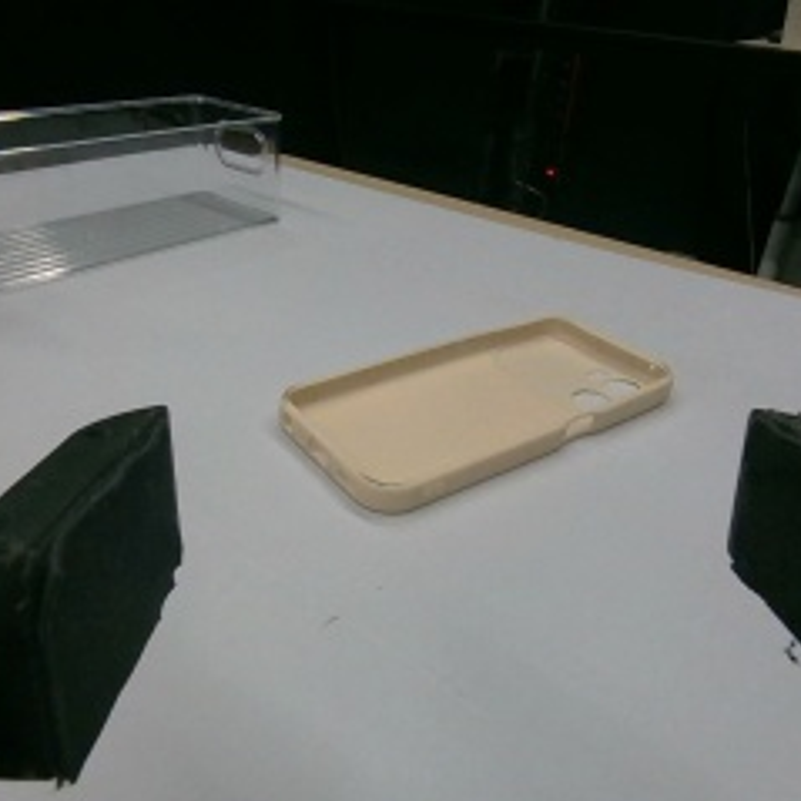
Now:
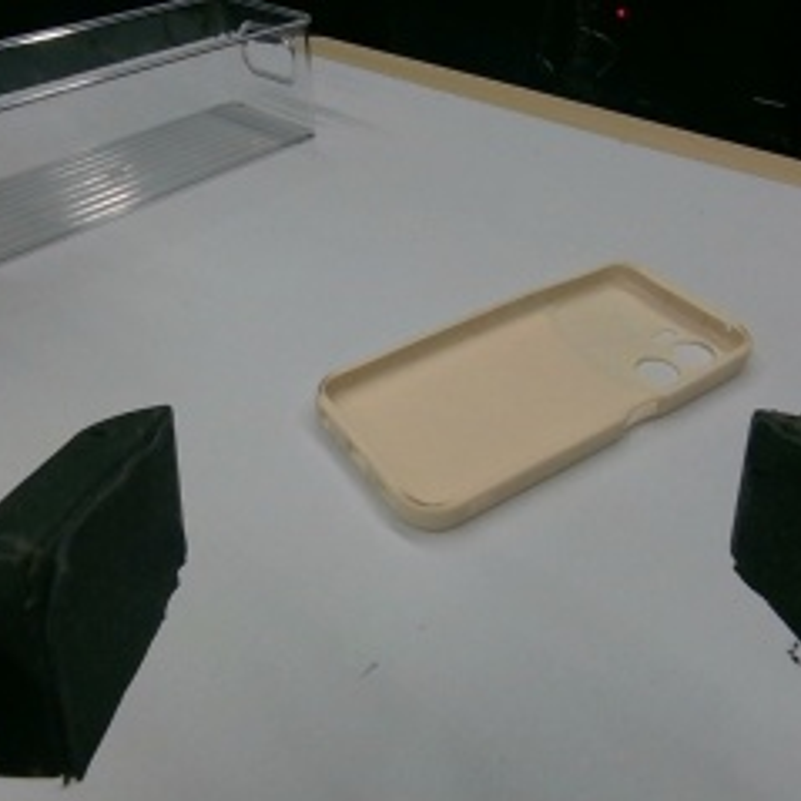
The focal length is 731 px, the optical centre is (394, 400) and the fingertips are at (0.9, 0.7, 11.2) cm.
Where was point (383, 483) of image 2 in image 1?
[343, 471]
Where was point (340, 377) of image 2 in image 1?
[304, 389]
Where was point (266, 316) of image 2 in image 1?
[230, 348]
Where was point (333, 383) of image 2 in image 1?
[297, 394]
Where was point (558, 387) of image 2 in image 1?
[502, 408]
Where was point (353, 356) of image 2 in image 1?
[315, 374]
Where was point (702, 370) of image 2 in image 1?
[631, 395]
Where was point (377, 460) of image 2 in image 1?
[338, 452]
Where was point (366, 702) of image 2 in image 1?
[327, 646]
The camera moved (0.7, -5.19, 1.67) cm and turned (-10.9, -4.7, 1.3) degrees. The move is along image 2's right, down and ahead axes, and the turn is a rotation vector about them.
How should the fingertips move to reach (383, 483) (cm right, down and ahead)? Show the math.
Same point in image 1: (343, 471)
Lens distortion: small
Without the rotation = (343, 471) rotated by (10.9, 4.7, -1.3) degrees = (403, 332)
Shift in y = 332 - 483 = -151 px
Pixels from centre = 332 - 400 = -68 px
Depth = (focal length × move down - pixels from centre × move ahead) / shift = (731 × (-5.19) - (-68) × 1.67) / (-151) = (-3793.89 - (-113.56)) / (-151) = -3680.33 / (-151) = 24.4 cm
Right of the camera = (x - centre x) × depth / focal length = (383 - 394) × 24.4 / 731 = -0.4 cm
Down from the camera = (y - centre y) × depth / focal length = (483 - 400) × 24.4 / 731 = 2.8 cm
From the fingertips = (right, down, depth) - fingertips = (-0.4, 2.8, 24.4) - (0.9, 0.7, 11.2) = (-1.3, 2.1, 13.2) cm
If I closed now, would that point be between the fingertips? no
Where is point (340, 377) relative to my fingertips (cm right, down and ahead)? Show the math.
Same point in image 1: (304, 389)
Lens distortion: small
Without the rotation = (304, 389) rotated by (10.9, 4.7, -1.3) degrees = (361, 250)
Shift in y = 250 - 377 = -127 px
Pixels from centre = 250 - 400 = -150 px
Depth = (focal length × move down - pixels from centre × move ahead) / shift = (731 × (-5.19) - (-150) × 1.67) / (-127) = (-3793.89 - (-250.5)) / (-127) = -3543.39 / (-127) = 27.9 cm
Right of the camera = (x - centre x) × depth / focal length = (340 - 394) × 27.9 / 731 = -2.1 cm
Down from the camera = (y - centre y) × depth / focal length = (377 - 400) × 27.9 / 731 = -0.9 cm
From the fingertips = (right, down, depth) - fingertips = (-2.1, -0.9, 27.9) - (0.9, 0.7, 11.2) = (-3.0, -1.6, 16.7) cm
If I closed now, would that point be between the fingertips? no
